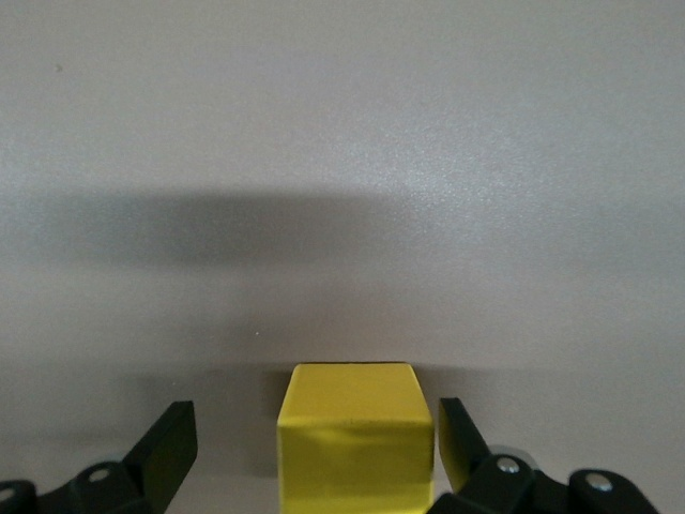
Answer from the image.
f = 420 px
pixel x=231, y=86 ↔ the block at x=355, y=439 distance: 5.5 inches.
pixel x=180, y=41 ↔ pixel x=370, y=35 distance: 3.0 inches.
pixel x=282, y=276 ↔ pixel x=193, y=211 distance: 1.8 inches.
pixel x=587, y=409 ↔ pixel x=619, y=286 distance: 2.2 inches.
the block at x=355, y=439 camera range: 5.2 inches.
